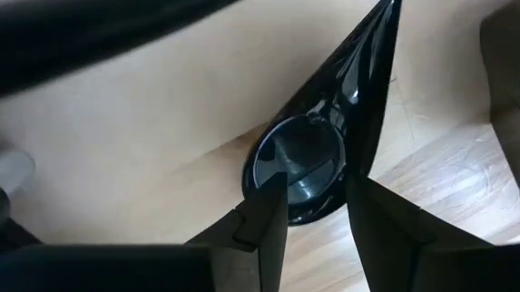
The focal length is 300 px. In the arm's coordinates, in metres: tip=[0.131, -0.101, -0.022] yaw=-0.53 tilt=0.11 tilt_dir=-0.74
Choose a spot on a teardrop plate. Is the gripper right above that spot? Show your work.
Teardrop plate: pixel (367, 79)
Going straight down, the gripper lands at: (316, 178)
Offset right in the picture ≈ 0.019 m
Offset up in the picture ≈ 0.038 m
Picture right, in the arm's axes = (cos(yaw), sin(yaw)) = (cos(-0.53), sin(-0.53)) = (0.863, -0.506)
Picture up, in the arm's axes = (-sin(yaw), cos(yaw)) = (0.506, 0.863)
Move = offset right × picture right + offset up × picture up = 0.019 × (0.863, -0.506) + 0.038 × (0.506, 0.863) = (0.036, 0.023) m
Goal = tip + move = (0.131, -0.101) + (0.036, 0.023) = (0.167, -0.078) m
Distance to move = √(0.036² + 0.023²) = 0.043 m
Lined up (within 0.02 m)? 0.043 ≥ 0.02, so no
